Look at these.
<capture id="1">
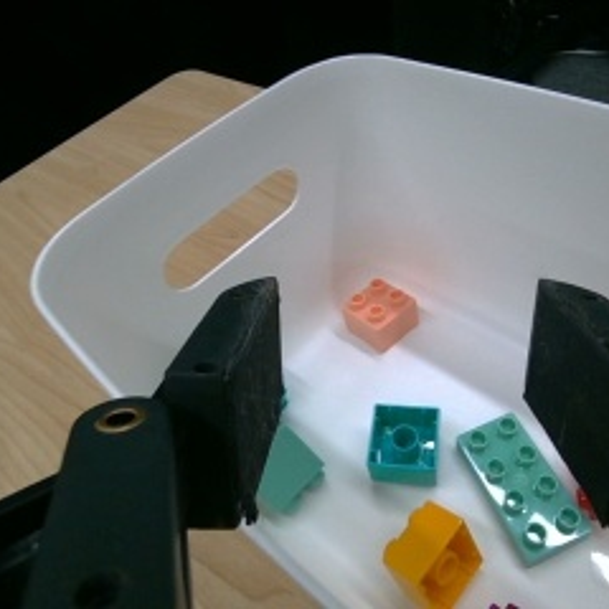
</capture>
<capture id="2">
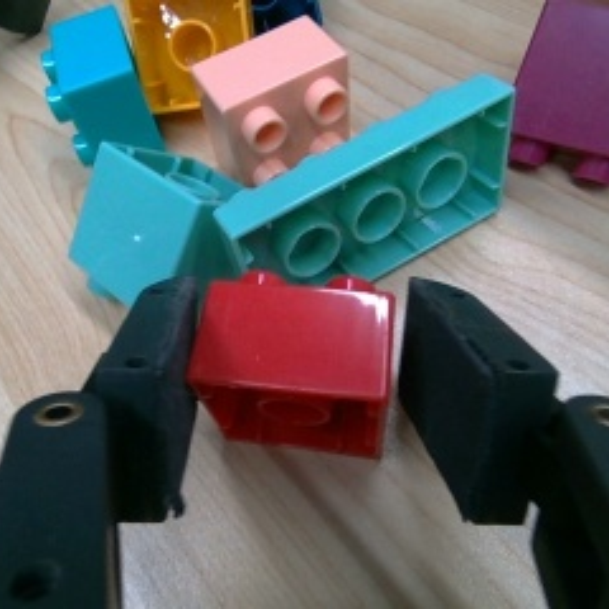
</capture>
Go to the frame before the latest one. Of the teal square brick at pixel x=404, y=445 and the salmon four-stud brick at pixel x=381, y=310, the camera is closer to the teal square brick.
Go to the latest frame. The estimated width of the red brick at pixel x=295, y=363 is 3 cm.
